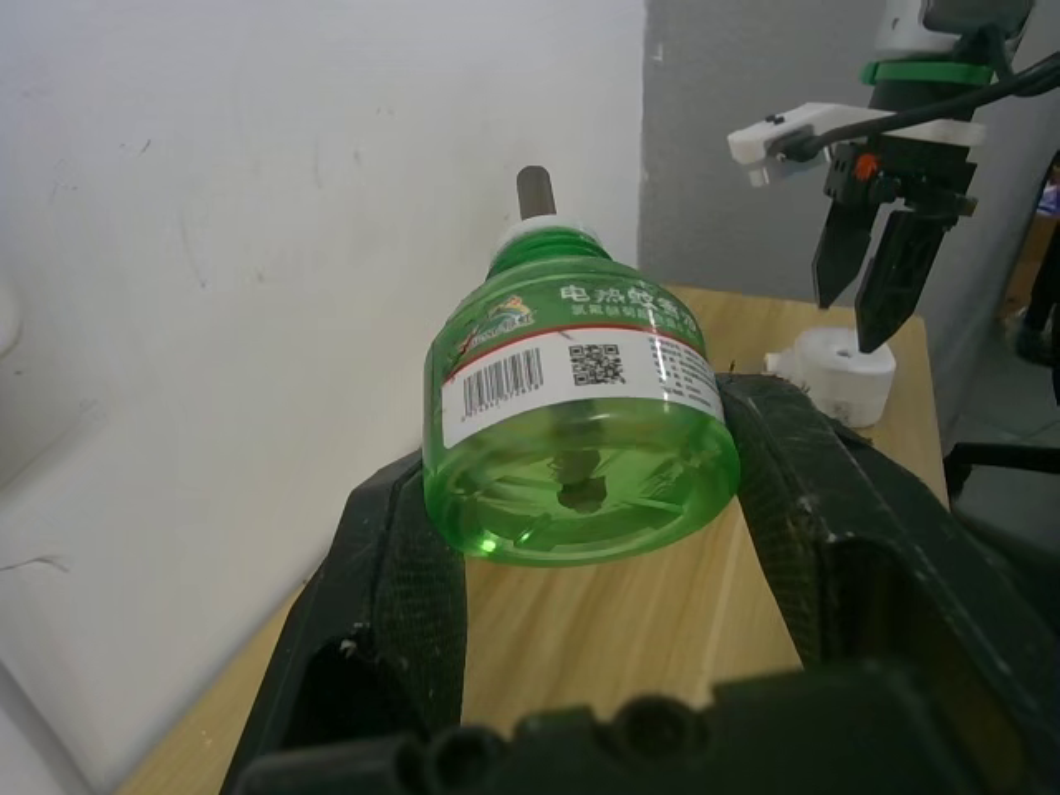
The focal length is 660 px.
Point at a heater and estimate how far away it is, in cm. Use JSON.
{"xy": [840, 366], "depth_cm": 38.1}
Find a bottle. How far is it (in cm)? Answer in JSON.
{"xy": [578, 423], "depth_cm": 7.5}
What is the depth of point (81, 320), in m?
0.23
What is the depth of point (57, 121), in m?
0.21
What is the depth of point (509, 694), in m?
0.27
